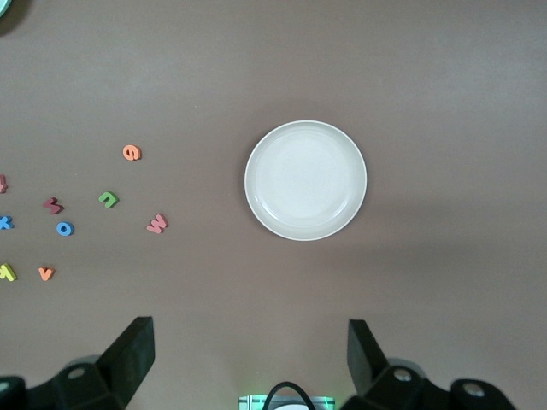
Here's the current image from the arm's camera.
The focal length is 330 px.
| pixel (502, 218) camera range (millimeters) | 573 |
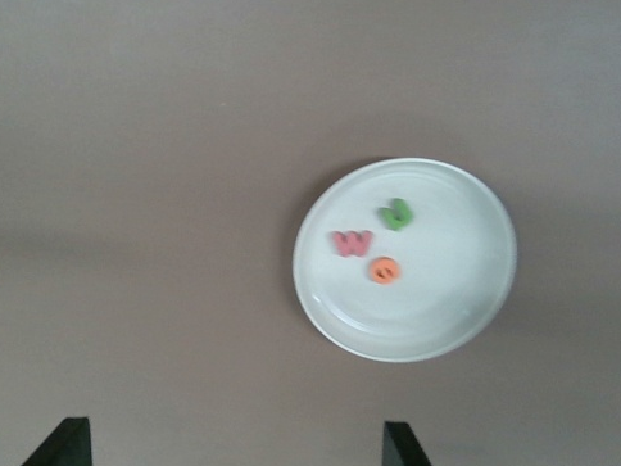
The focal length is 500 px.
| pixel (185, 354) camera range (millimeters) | 508 |
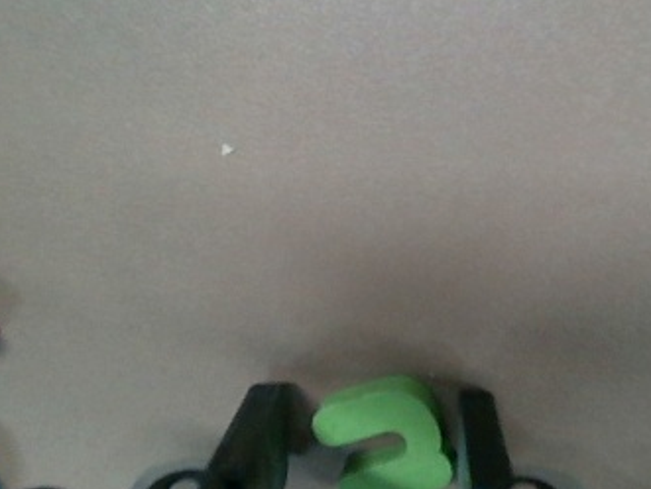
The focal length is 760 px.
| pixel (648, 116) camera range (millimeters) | 139 |
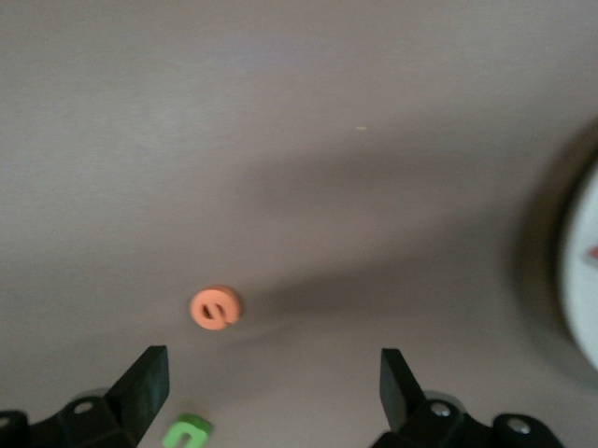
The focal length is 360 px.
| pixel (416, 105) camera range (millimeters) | 195 |
